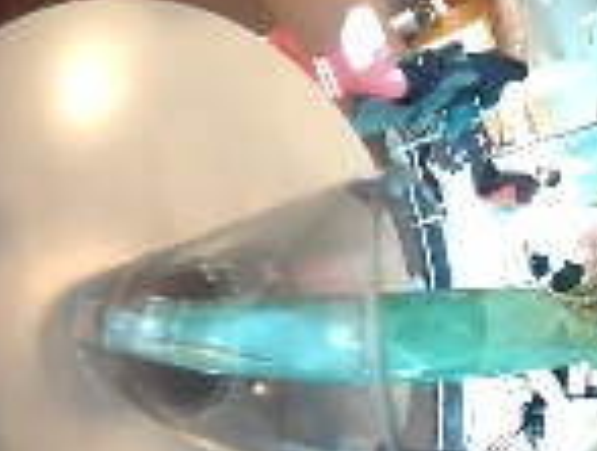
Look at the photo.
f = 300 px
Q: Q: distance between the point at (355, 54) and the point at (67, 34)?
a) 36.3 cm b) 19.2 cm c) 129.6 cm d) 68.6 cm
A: c
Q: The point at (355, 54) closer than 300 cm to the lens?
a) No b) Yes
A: b
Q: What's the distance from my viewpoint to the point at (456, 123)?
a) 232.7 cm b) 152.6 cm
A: a
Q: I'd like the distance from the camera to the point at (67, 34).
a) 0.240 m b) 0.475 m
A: a
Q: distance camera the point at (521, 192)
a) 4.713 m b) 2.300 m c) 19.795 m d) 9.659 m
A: b
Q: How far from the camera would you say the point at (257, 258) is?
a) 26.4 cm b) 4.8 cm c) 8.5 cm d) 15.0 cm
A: c
